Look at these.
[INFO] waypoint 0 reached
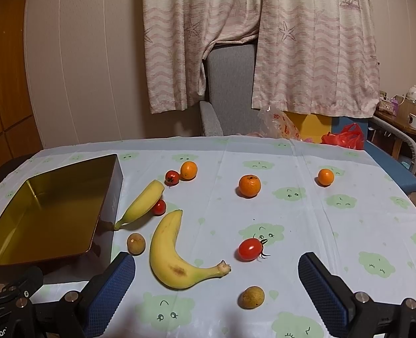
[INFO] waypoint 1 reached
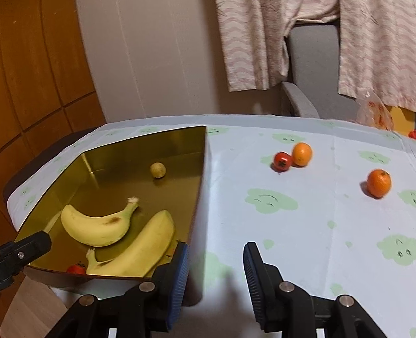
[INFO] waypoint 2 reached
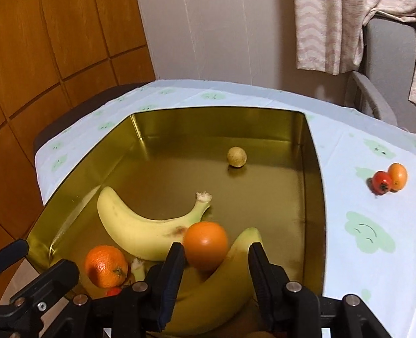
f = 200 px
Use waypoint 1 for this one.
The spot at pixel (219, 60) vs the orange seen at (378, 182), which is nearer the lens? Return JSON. {"value": "orange seen at (378, 182)"}
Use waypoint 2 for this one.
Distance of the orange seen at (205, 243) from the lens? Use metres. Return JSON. {"value_m": 0.140}
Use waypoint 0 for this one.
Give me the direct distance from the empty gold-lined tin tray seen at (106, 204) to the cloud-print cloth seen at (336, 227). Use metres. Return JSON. {"value_m": 0.368}
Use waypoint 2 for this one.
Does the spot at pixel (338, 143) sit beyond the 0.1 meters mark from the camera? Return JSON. {"value": true}
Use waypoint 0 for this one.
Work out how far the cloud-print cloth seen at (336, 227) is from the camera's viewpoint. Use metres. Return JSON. {"value_m": 0.275}
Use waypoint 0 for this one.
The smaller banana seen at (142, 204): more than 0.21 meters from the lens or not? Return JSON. {"value": true}
